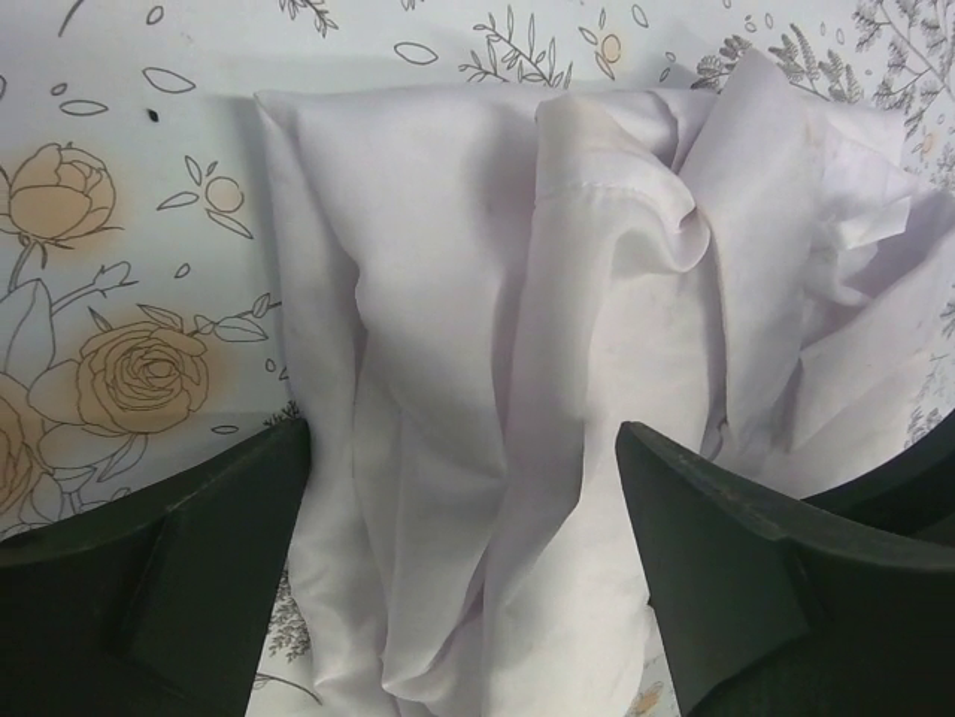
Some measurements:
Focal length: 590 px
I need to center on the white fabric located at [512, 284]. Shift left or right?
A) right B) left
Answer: A)
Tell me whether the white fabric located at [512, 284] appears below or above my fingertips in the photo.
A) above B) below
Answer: A)
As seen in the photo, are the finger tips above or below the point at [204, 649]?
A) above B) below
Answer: A)
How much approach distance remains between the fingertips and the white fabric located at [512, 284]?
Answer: 0.020 meters
